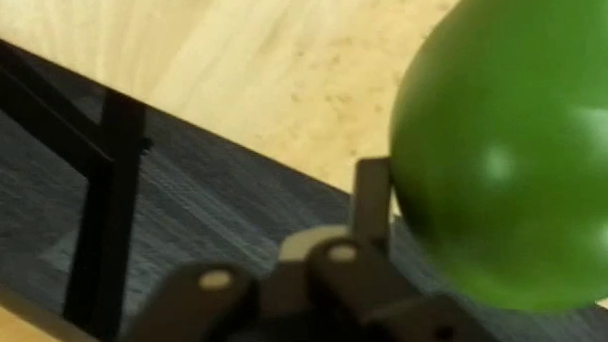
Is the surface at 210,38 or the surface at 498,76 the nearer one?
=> the surface at 498,76
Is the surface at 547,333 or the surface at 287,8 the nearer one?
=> the surface at 287,8
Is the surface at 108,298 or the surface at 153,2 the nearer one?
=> the surface at 153,2
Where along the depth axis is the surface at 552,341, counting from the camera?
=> ~1808 millimeters
